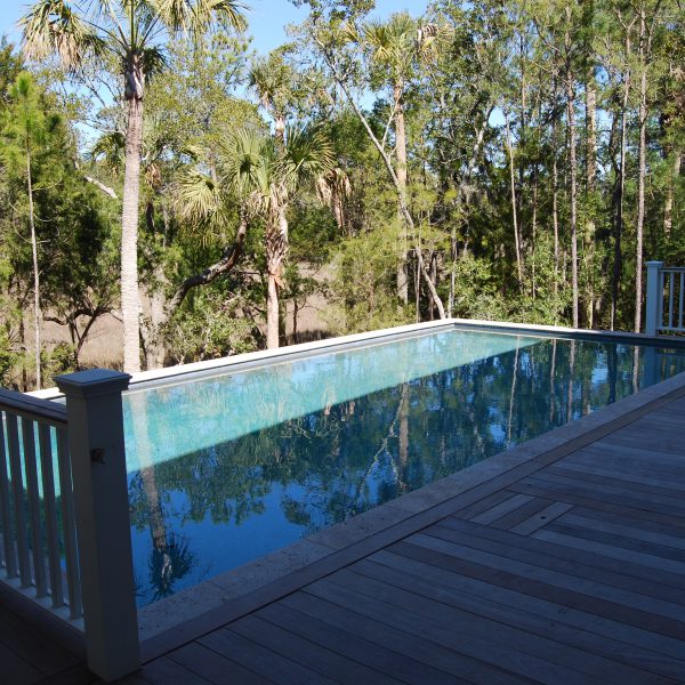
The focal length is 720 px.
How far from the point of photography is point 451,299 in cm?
1427

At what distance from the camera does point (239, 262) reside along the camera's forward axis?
46.4 feet

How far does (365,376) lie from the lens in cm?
786

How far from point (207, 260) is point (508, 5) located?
23.6 ft

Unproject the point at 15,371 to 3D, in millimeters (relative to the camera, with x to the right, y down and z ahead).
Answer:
(-5470, 487, 12023)

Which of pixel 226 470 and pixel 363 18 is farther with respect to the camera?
pixel 363 18

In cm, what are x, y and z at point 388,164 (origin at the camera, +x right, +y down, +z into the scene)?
(89, -340, 1379)

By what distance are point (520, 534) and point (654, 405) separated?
285 centimetres

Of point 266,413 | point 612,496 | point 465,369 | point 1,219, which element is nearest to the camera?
point 612,496

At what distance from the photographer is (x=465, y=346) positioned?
31.4 ft

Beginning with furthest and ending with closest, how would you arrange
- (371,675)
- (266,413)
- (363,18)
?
(363,18), (266,413), (371,675)

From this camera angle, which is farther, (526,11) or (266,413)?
(526,11)

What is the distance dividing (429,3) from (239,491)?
41.0 ft

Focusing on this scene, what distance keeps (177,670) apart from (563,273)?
1305cm

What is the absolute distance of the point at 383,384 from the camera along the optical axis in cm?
752

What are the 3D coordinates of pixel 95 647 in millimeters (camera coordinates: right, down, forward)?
(-738, 912, 2146)

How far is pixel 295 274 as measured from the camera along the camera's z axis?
14.3m

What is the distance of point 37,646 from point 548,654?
1.63m

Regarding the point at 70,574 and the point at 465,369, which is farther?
the point at 465,369

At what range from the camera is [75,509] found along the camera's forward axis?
211cm

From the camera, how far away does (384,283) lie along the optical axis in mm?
13766

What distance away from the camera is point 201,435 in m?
5.82

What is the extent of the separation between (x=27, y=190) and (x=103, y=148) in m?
1.57
